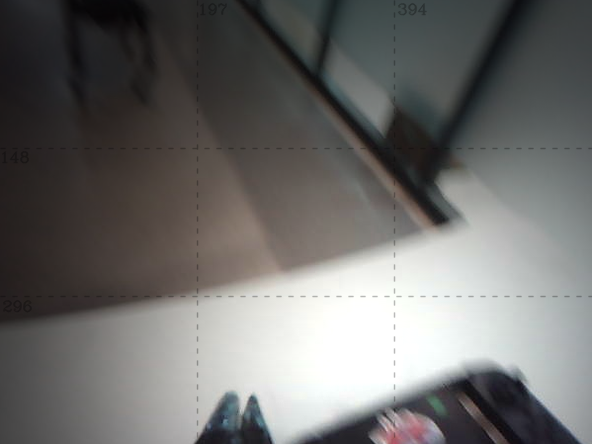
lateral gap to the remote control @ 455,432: 5.2 inches to the right
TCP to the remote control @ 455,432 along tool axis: 6.1 inches
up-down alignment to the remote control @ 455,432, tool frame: 8.2 inches down
